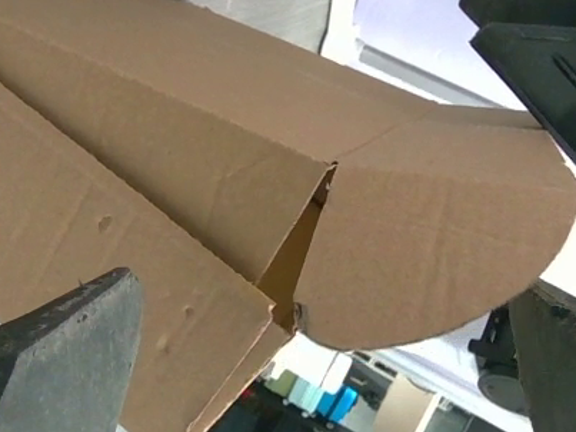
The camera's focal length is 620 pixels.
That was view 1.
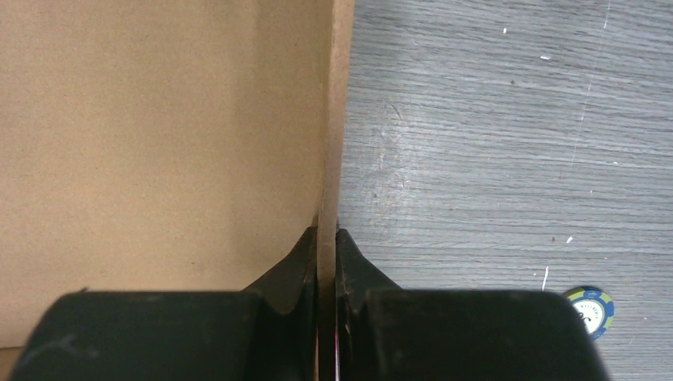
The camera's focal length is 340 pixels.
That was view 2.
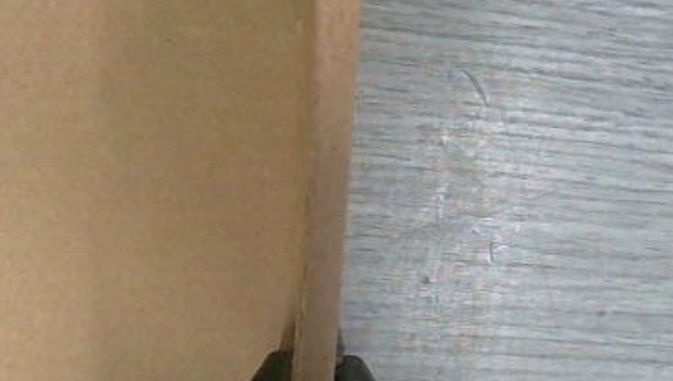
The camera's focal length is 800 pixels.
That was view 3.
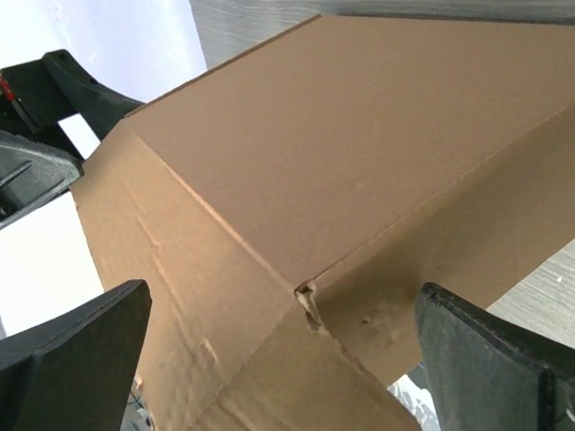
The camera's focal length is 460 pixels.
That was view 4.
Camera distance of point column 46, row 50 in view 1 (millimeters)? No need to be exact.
176

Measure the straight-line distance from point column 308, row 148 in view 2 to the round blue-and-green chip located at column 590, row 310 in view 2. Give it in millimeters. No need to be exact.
179

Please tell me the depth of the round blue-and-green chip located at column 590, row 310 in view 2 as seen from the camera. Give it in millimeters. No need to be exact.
186

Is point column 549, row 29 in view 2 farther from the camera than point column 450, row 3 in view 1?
no

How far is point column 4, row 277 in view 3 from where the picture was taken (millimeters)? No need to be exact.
138

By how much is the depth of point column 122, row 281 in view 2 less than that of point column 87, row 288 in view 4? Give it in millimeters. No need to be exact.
697

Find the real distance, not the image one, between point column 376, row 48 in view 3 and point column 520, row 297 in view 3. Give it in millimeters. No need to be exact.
56

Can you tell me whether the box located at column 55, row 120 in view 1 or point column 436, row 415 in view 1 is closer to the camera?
box located at column 55, row 120 in view 1

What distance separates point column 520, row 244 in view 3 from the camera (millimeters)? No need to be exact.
152

